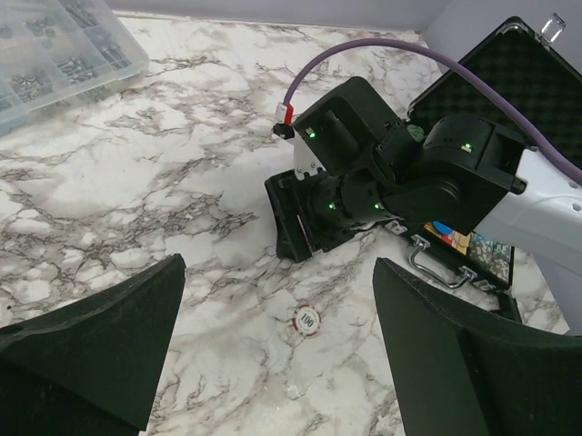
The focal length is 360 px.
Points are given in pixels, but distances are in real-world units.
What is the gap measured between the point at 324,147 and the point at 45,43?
0.366 m

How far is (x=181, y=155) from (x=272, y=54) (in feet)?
0.846

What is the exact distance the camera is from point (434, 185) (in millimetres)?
245

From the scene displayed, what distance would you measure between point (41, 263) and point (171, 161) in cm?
18.4

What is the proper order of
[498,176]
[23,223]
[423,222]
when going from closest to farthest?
[498,176], [423,222], [23,223]

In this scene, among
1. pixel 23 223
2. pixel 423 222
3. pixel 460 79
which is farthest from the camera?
pixel 460 79

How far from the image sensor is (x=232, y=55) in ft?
1.816

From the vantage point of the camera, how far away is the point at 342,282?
19.95 inches

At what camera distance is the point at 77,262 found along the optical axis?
37.3cm

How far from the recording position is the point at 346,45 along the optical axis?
1.135ft

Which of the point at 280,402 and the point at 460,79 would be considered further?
the point at 460,79

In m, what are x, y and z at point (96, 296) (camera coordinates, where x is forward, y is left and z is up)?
(0.101, 0.056, -0.021)

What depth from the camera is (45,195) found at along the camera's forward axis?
38.0 centimetres

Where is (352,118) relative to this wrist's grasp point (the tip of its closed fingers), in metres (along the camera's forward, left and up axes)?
(0.129, -0.052, 0.100)

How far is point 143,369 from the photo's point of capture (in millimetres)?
111

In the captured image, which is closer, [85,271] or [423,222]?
[423,222]

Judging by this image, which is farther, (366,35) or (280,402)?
(366,35)

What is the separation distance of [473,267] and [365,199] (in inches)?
14.30

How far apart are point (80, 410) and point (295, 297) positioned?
39.6 cm

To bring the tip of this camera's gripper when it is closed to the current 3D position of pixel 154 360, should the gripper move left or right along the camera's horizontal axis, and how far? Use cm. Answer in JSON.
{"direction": "left", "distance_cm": 4.1}

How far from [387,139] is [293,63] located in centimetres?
39.0

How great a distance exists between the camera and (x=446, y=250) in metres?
0.568

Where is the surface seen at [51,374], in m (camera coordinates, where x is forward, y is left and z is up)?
(0.069, 0.048, -0.030)

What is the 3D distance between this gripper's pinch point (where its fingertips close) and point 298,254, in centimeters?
25.5

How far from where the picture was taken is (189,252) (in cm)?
42.7

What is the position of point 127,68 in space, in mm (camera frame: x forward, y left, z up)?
(426, 200, 186)

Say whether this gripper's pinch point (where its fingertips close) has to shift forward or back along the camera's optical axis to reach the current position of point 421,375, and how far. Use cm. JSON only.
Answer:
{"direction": "back", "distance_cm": 5.3}
